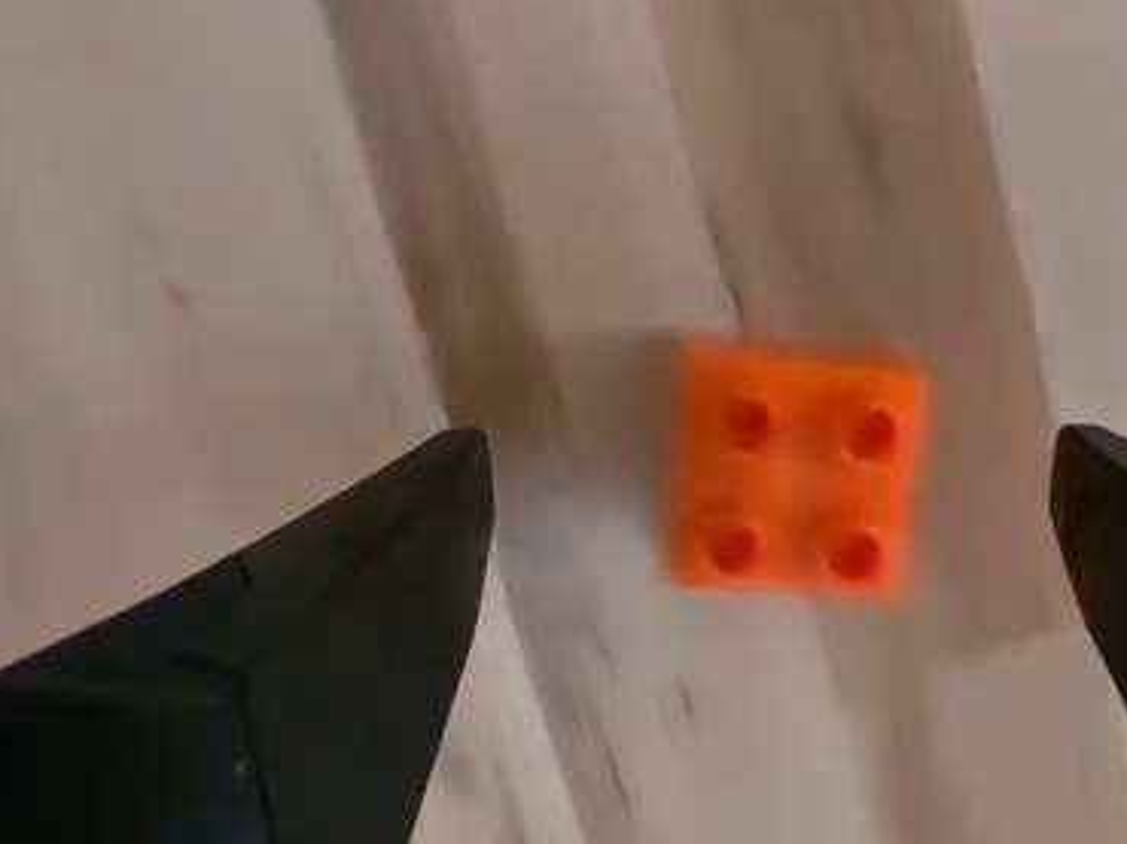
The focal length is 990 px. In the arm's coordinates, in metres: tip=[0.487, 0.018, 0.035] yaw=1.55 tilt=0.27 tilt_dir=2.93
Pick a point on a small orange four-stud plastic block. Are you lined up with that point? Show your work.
Small orange four-stud plastic block: pixel (802, 434)
Going straight down, the gripper lands at: (762, 426)
Gap right in the image ≈ 0.005 m
Gap up in the image ≈ -0.002 m
Image right, in the arm's axes = (cos(yaw), sin(yaw)) = (cos(1.55), sin(1.55)) = (0.021, 1.000)
Image up, in the arm's axes = (-sin(yaw), cos(yaw)) = (-1.000, 0.021)
Move = gap right * image right + gap up * image up = 0.005 * (0.021, 1.000) + (-0.002) * (-1.000, 0.021) = (0.002, 0.005) m
Goal = tip + move = (0.487, 0.018) + (0.002, 0.005) = (0.489, 0.023) m
Distance to move = sqrt(0.002^2 + 0.005^2) = 0.005 m
Lined up (within 0.02 m)? 0.005 < 0.02, so yes
